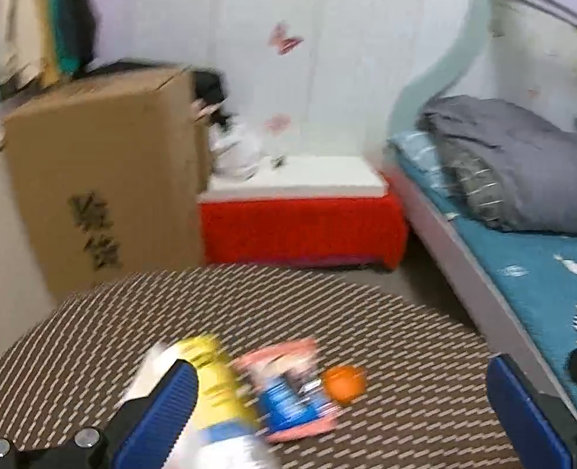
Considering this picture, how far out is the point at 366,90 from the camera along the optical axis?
4.630 feet

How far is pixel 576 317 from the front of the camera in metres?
0.695

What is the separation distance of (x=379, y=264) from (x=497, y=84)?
3.453ft

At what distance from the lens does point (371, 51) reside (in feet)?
4.327

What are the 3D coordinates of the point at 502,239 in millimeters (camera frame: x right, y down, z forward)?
(666, 7, 980)

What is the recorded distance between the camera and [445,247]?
42.86 inches

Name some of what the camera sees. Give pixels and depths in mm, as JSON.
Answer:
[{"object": "orange cap", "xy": [345, 382], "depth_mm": 261}]

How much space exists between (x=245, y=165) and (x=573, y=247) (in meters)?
1.240

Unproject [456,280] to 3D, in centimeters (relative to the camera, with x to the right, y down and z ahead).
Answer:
(51.8, 13.8, 101.7)

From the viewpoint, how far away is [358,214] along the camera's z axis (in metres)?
1.315

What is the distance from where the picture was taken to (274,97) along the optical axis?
4.602ft

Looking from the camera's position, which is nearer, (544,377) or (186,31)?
(544,377)

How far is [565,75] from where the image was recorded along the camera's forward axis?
1.344 meters

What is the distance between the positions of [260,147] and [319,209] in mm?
350

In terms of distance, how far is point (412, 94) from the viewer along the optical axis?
141.4 cm

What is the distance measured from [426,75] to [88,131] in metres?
1.325

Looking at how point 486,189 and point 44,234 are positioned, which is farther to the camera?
point 486,189

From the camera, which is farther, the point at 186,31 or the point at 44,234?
the point at 186,31
